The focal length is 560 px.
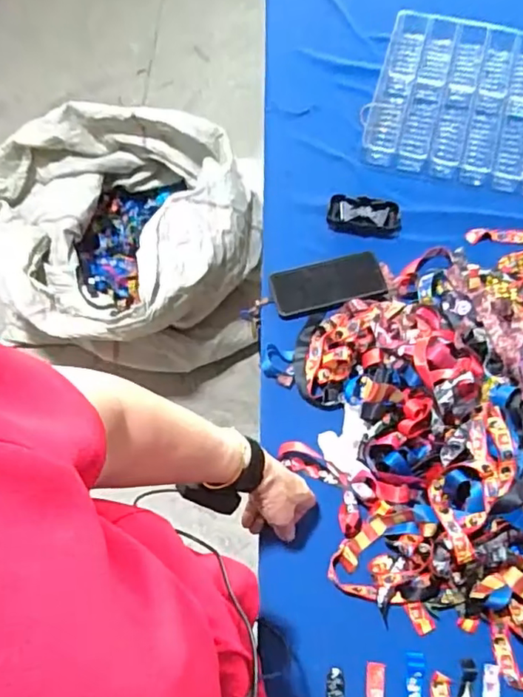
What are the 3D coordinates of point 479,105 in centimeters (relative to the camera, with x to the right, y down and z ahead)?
(37.6, -39.8, 104.8)

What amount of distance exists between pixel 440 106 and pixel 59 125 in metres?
0.990

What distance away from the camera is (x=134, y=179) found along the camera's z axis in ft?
5.433

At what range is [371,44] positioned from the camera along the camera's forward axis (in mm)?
1115

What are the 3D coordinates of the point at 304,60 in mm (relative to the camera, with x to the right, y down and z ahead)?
(82, -508, 1150)

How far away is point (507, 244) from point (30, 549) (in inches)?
34.54

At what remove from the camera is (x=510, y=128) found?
1.024 meters

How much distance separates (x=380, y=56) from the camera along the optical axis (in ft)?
3.621

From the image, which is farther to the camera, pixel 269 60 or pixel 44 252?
pixel 44 252

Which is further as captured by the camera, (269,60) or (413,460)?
(269,60)

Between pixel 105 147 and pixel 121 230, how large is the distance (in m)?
0.210

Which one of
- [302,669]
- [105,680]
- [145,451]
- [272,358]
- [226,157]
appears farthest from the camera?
[226,157]

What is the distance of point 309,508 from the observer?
2.297ft

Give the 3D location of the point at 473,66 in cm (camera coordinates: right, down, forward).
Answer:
(37.7, -47.7, 109.3)

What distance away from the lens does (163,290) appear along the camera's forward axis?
1.288 metres

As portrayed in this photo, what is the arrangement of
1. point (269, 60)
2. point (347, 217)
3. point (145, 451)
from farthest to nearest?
point (269, 60), point (347, 217), point (145, 451)

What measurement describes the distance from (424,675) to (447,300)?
49.2 cm

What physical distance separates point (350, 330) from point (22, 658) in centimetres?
67.3

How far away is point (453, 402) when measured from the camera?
2.177ft

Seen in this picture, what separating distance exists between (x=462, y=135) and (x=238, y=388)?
3.211ft

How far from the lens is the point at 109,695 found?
0.584 ft

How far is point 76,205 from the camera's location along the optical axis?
1.728 m

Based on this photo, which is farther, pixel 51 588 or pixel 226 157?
pixel 226 157
